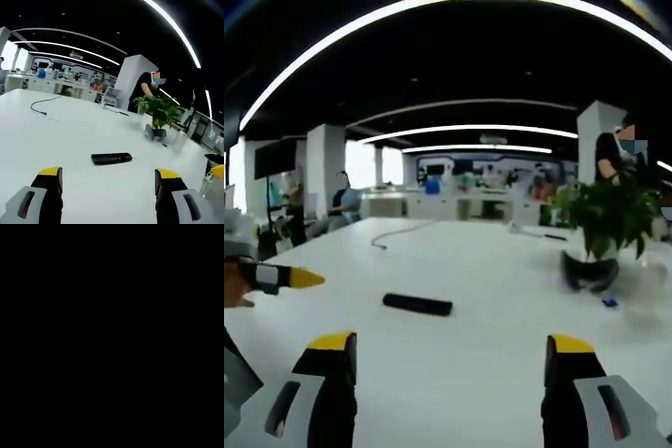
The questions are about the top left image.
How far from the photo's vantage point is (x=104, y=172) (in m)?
0.236

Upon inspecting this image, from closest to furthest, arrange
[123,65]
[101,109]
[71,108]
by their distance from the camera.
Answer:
1. [71,108]
2. [101,109]
3. [123,65]

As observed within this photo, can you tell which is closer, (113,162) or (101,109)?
(113,162)

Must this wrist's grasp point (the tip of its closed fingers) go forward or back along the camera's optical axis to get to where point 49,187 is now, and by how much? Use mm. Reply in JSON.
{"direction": "back", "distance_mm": 69}

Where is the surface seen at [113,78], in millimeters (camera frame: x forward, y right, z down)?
(6022, 108, -2121)

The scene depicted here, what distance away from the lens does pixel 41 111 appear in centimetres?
43.9

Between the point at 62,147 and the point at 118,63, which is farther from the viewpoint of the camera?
the point at 118,63

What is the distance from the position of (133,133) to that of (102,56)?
473.4 centimetres

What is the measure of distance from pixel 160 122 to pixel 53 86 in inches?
98.98

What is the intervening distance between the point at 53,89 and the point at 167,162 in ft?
8.800

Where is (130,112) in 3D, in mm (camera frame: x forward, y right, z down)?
(1305, 246, 2)

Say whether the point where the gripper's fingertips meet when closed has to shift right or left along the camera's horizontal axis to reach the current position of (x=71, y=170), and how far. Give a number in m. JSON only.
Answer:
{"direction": "left", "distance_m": 0.099}

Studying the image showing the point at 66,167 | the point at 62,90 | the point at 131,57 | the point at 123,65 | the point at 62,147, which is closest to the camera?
the point at 66,167

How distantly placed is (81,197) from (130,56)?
397.9 cm

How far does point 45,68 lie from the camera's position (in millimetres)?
3742

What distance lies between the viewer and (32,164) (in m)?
0.156

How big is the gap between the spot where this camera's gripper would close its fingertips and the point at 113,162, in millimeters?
195

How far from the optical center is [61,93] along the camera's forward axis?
13.930 feet

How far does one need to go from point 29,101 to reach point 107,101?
2.506 meters

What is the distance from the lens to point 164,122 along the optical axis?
622 millimetres

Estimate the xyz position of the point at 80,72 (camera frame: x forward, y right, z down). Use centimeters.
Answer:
(507.9, -172.7, -222.7)

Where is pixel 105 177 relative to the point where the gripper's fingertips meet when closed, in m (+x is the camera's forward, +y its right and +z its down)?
(0.100, -0.011, 0.112)

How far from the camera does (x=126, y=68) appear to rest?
3.369 meters

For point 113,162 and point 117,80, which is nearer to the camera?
point 113,162

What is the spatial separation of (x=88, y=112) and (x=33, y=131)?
44.9cm

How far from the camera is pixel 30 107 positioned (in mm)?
433

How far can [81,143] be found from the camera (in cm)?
33.5
